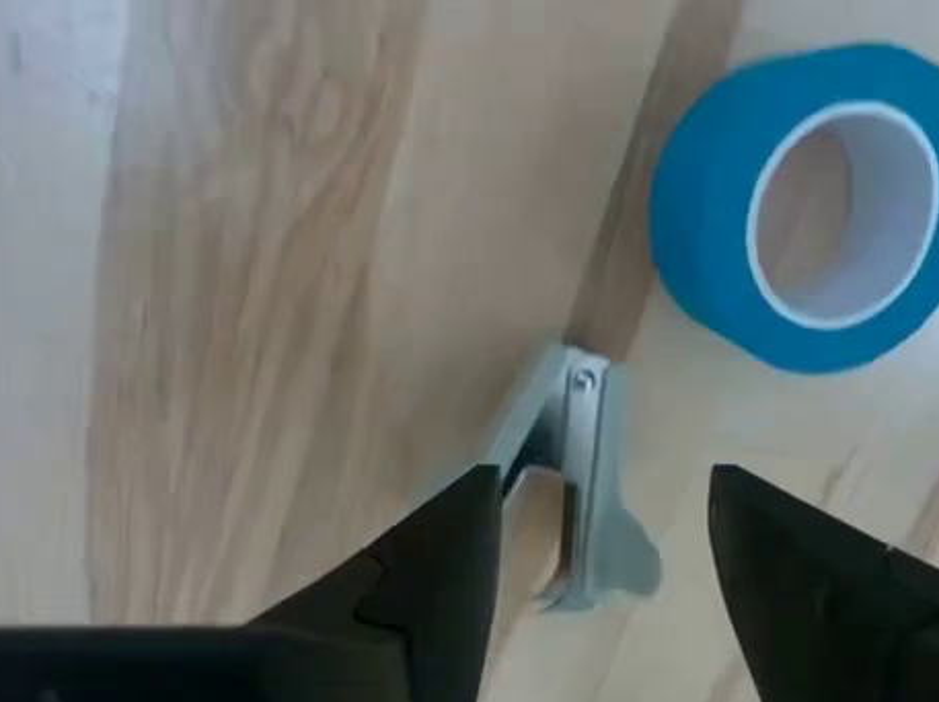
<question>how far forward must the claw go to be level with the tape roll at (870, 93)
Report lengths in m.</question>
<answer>0.032 metres</answer>
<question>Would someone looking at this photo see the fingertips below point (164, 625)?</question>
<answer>No</answer>
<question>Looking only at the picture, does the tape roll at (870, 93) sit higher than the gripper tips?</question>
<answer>Yes</answer>
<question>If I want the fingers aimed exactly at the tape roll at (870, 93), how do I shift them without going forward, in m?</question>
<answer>Right 0.047 metres, then up 0.063 metres</answer>
